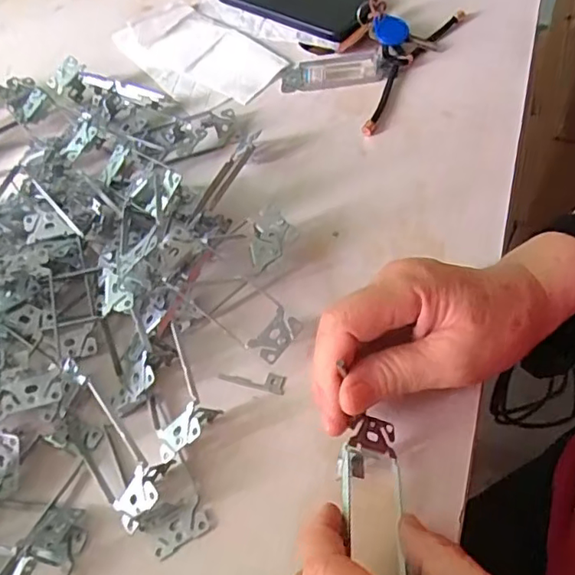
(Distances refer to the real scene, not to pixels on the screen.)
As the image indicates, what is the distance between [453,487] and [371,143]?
0.894 ft

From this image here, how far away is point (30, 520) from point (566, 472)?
0.350 metres

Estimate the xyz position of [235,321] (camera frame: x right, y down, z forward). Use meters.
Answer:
(-0.035, 0.023, 0.377)

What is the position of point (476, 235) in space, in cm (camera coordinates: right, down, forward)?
(13.6, -3.7, 38.6)

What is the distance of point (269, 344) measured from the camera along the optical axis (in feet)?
1.130

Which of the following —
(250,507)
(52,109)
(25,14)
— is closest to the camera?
(250,507)

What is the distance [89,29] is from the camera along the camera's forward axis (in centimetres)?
58.5

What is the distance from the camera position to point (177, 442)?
31.5 centimetres

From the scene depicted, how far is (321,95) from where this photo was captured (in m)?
0.488

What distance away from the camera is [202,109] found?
19.43 inches

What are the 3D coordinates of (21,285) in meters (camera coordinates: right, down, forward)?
(-0.173, -0.002, 0.368)

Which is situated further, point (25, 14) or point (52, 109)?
point (25, 14)

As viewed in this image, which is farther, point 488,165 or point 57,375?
point 488,165

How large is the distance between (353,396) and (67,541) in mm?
177

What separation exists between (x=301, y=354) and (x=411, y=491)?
0.105m

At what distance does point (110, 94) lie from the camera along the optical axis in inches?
18.11

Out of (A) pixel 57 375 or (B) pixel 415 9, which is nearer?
(A) pixel 57 375

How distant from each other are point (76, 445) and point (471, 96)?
0.404 m

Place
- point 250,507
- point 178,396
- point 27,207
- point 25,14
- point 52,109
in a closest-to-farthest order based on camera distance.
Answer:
point 250,507 → point 178,396 → point 27,207 → point 52,109 → point 25,14

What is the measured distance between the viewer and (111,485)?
32.3cm

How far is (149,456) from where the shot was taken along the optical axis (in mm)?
331

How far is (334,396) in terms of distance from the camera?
10.85 inches

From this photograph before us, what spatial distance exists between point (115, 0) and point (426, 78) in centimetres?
36.3
